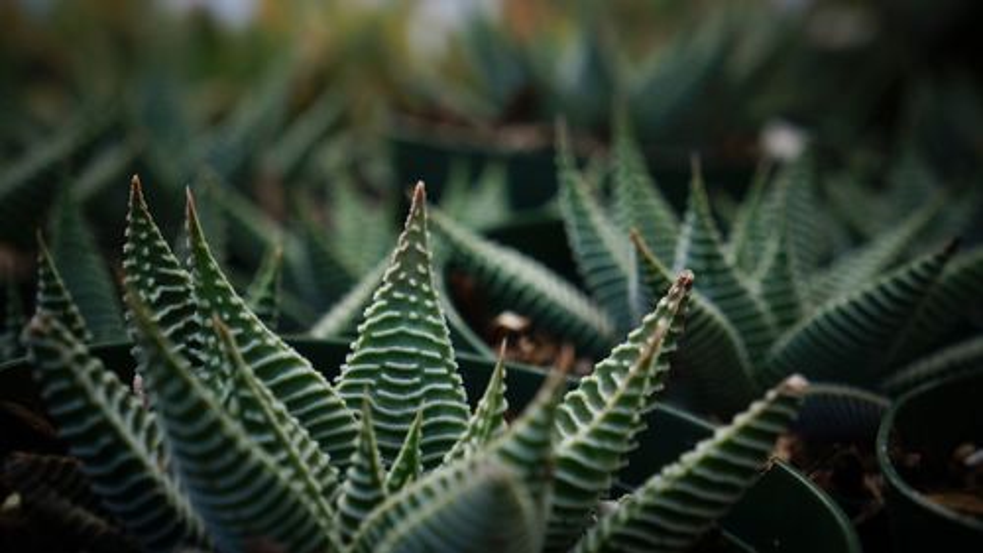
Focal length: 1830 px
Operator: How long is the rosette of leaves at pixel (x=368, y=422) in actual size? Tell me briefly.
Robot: Probably 97 millimetres.
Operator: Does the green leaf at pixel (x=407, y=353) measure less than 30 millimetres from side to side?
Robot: yep
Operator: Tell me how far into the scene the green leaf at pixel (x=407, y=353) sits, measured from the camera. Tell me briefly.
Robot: I'd estimate 271 millimetres.
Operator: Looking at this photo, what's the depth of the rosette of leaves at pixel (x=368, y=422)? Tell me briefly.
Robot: The rosette of leaves at pixel (x=368, y=422) sits about 234 millimetres away.
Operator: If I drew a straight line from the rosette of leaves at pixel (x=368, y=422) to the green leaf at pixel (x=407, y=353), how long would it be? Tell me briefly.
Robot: I get 37 millimetres.
